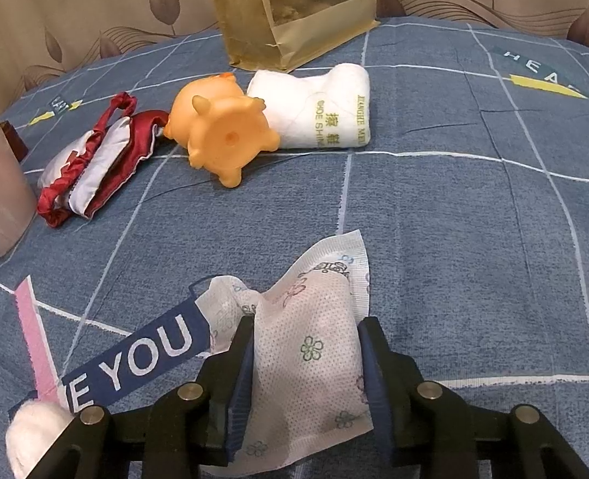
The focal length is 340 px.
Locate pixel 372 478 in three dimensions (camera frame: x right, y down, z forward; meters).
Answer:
(0.025, 0.080, 0.089)

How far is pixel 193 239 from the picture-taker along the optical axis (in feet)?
0.551

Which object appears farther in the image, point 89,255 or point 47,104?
point 47,104

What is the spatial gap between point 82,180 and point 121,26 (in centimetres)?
39.8

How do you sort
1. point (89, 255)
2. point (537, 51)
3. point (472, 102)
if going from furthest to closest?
point (537, 51) → point (472, 102) → point (89, 255)

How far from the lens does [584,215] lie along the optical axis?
134 millimetres

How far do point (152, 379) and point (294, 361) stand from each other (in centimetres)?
7.0

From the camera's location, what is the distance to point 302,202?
6.70 inches

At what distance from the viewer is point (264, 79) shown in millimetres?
191

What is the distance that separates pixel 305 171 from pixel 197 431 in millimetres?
146

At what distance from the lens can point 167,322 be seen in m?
0.141

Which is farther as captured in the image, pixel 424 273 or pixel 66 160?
pixel 66 160

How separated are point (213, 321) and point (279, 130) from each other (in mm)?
112

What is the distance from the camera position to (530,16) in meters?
0.276

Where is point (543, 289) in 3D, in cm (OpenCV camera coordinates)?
(11.0, 2.2, 11.7)

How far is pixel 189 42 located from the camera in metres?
0.381

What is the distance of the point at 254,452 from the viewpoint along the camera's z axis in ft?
0.305

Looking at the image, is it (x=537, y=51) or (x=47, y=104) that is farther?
(x=47, y=104)

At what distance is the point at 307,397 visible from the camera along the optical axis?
9.7cm

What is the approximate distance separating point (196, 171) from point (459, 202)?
154mm

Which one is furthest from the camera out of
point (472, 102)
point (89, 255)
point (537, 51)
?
point (537, 51)

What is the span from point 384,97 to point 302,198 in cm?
11.1

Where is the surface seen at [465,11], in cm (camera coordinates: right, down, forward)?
(21.1, -28.9, 31.0)
